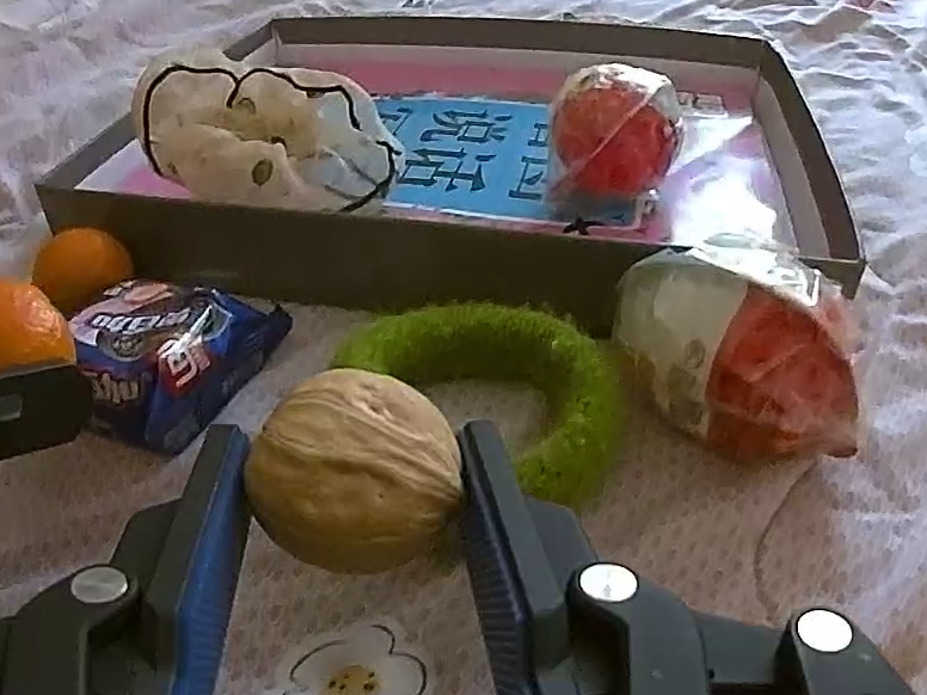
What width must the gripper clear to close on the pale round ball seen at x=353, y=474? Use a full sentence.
A gripper closing on the pale round ball seen at x=353, y=474 needs an opening of about 3.0 centimeters.

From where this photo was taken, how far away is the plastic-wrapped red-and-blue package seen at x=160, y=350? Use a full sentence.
Seen from the camera, the plastic-wrapped red-and-blue package seen at x=160, y=350 lies at a depth of 19.4 centimeters.

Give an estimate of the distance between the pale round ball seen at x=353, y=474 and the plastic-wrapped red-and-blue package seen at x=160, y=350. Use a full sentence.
The estimated distance from the plastic-wrapped red-and-blue package seen at x=160, y=350 to the pale round ball seen at x=353, y=474 is 10.8 centimeters.

